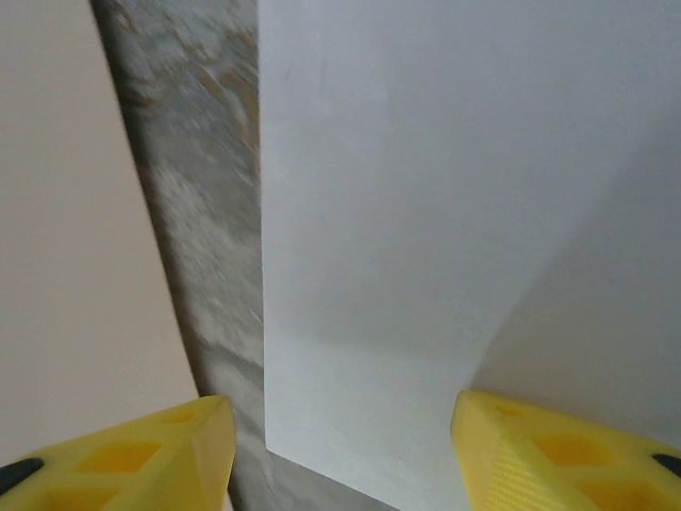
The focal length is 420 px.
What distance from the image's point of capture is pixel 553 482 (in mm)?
57

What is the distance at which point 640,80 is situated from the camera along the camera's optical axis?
2.59 inches

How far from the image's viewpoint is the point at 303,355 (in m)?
0.112

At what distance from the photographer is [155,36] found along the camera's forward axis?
0.372 ft

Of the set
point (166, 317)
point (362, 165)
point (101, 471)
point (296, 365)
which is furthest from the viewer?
point (166, 317)

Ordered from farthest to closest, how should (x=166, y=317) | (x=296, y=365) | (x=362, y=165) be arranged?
(x=166, y=317) → (x=296, y=365) → (x=362, y=165)

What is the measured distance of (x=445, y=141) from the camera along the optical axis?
82mm

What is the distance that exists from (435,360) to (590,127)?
55 millimetres

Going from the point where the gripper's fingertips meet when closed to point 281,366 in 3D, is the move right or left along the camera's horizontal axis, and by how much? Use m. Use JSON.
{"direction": "left", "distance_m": 0.018}

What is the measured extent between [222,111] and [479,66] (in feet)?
0.211

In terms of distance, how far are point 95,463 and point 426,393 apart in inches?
2.62

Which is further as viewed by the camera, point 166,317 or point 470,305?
point 166,317

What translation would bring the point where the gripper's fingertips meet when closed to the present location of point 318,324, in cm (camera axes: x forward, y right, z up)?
(1.4, -0.7, 1.8)

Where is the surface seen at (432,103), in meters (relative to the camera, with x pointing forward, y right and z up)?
(0.082, 0.018, 0.030)

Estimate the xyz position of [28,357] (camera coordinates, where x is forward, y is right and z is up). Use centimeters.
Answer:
(18.9, -14.4, -4.7)

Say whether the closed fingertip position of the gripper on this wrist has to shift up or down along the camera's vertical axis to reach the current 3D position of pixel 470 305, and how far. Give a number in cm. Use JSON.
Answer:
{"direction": "up", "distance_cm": 2.5}

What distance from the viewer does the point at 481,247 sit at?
83 mm

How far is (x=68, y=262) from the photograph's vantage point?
156 millimetres

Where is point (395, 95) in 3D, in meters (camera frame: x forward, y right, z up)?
(0.085, 0.011, 0.033)

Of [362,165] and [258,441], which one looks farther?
[258,441]

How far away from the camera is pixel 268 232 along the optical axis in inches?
4.28

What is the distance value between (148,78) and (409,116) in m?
0.080

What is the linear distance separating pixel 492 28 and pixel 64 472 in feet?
0.331

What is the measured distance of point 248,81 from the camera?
10.2cm

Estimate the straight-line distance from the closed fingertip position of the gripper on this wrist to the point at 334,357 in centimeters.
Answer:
1.7

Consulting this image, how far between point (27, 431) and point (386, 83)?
243 millimetres
